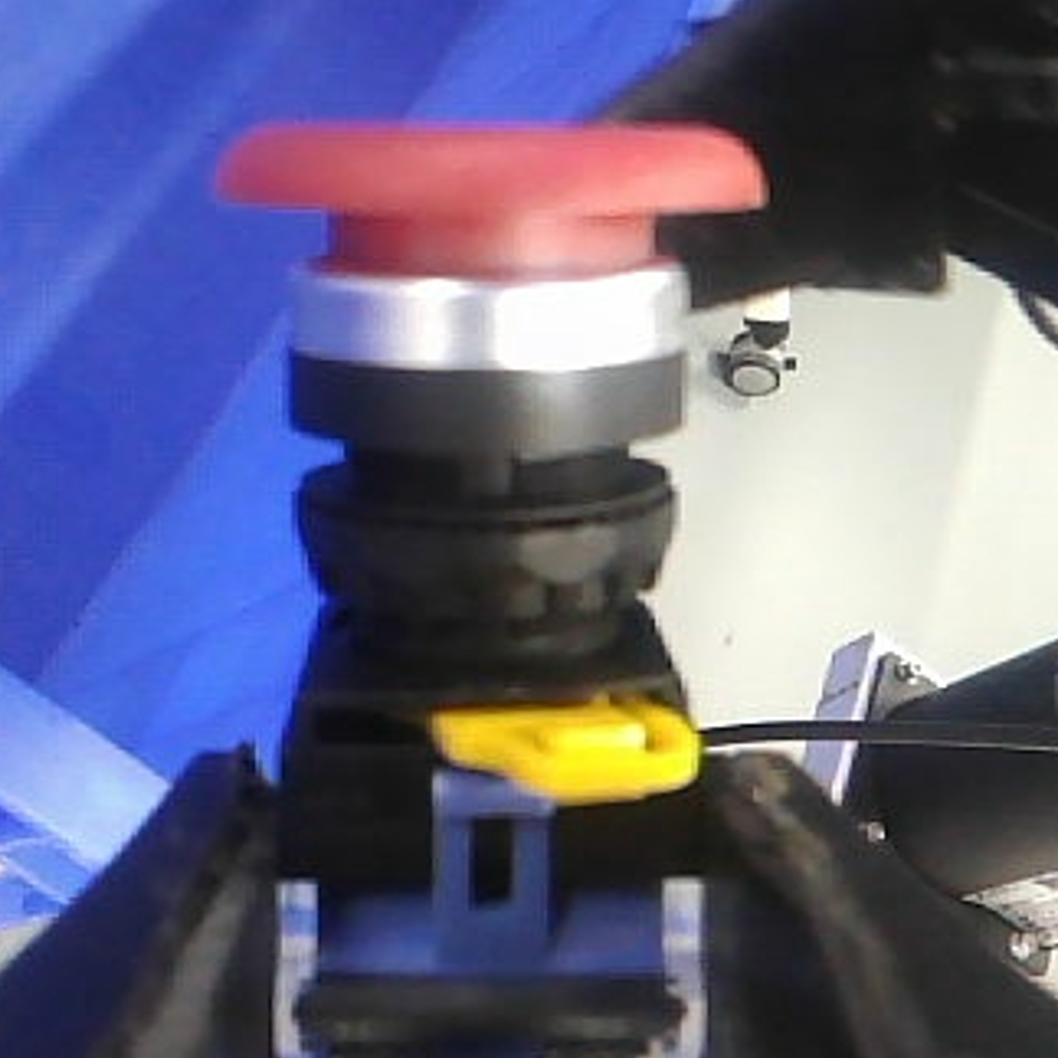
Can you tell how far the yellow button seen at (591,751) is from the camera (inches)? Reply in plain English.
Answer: From where the picture was taken, the yellow button seen at (591,751) is about 4.5 in away.
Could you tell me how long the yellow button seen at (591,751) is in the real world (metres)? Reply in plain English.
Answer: The true length of the yellow button seen at (591,751), not its pixel size, is 0.018 m.
